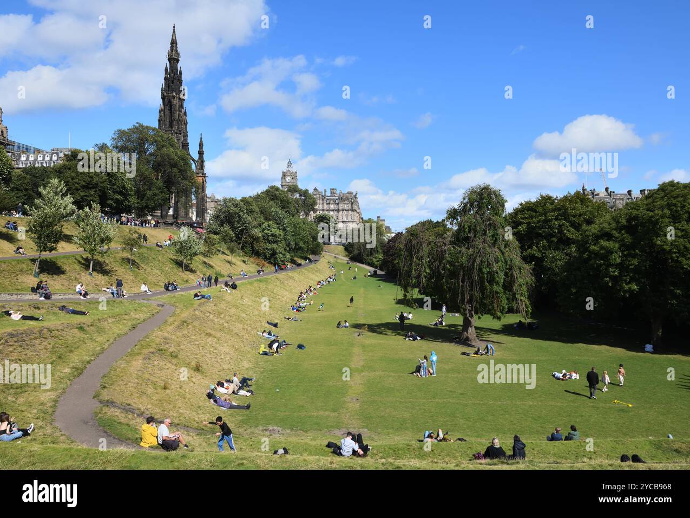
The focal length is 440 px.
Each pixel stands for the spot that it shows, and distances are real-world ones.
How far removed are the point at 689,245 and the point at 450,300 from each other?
17995mm

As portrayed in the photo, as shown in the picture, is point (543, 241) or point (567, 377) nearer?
point (567, 377)

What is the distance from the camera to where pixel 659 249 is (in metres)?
34.4

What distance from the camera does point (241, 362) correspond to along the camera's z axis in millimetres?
29358

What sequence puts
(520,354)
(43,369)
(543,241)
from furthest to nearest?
1. (543,241)
2. (520,354)
3. (43,369)

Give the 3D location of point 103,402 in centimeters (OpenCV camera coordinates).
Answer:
(-979, 583, 1789)

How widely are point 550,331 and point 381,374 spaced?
23.8 meters

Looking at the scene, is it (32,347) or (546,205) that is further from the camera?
(546,205)

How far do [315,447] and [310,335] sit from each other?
22.6 metres

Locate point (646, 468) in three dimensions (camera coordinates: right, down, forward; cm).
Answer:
(861, 598, 1250)

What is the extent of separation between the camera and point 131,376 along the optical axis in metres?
21.0

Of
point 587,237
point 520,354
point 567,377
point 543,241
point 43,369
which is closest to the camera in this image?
point 43,369

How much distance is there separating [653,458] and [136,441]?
17.9m

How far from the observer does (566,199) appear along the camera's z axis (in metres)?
55.9

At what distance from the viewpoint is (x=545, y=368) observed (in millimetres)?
28721

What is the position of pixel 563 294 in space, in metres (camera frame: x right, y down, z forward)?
(20.66, 3.36, 41.47)

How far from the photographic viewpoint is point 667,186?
1527 inches

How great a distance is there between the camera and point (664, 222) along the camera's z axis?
34450 mm

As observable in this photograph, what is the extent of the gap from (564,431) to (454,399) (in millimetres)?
5451

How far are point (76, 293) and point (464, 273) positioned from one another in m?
30.9

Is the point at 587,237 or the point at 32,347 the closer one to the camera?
the point at 32,347

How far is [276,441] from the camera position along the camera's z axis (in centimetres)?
1673

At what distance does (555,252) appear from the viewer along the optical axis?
5061 cm
